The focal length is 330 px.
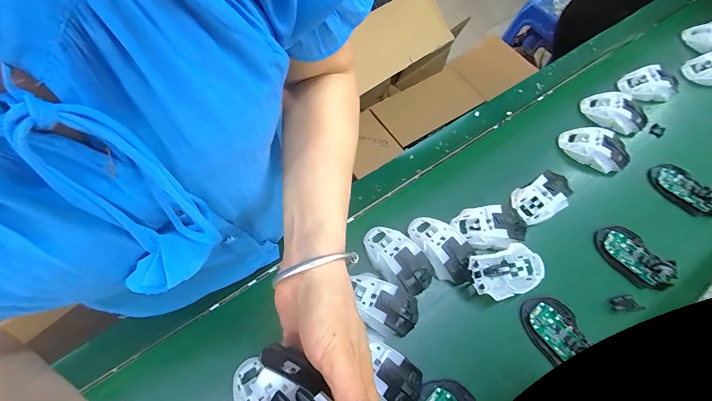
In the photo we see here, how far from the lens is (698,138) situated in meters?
0.62

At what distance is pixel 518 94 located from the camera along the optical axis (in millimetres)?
647

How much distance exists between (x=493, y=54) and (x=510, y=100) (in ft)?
1.69

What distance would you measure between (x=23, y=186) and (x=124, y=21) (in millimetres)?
85

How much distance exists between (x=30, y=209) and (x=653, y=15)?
1120mm

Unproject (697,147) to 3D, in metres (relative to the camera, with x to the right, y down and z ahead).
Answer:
(0.627, -0.098, 0.608)

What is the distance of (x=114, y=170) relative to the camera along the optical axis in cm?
17.3

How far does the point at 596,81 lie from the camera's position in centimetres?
65.9

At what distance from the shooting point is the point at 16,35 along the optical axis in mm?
115

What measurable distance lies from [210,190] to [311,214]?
0.07m

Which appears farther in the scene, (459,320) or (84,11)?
(459,320)

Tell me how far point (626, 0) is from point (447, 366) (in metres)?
1.18

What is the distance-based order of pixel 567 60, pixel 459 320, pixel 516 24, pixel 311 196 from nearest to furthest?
pixel 311 196
pixel 459 320
pixel 567 60
pixel 516 24

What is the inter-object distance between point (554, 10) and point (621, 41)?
563 mm

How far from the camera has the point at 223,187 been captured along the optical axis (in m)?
0.22

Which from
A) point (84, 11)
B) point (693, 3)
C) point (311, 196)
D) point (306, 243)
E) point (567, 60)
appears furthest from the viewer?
point (693, 3)

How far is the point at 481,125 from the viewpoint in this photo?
610 mm

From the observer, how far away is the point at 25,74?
12.1 cm

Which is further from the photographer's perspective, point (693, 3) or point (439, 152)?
point (693, 3)

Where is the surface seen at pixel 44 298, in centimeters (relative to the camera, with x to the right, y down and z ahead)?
(-17.6, 5.6, 18.7)

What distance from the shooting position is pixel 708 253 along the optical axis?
0.54 m

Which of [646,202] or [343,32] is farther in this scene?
[646,202]

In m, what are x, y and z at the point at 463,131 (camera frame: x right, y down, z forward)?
(0.196, -0.125, 0.602)
